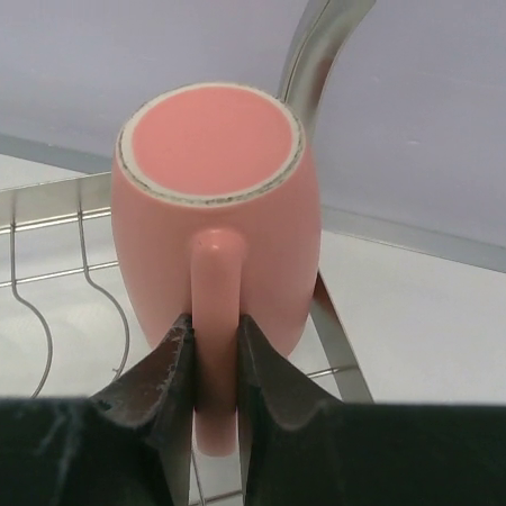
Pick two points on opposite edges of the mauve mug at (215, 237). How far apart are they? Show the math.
Real span ≈ 11.9 cm
Endpoints: (215, 83), (215, 454)
Span in pixels = 454 − 83 = 371 px
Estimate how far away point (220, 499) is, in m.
0.213
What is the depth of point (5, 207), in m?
0.238
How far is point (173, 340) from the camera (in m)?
0.116
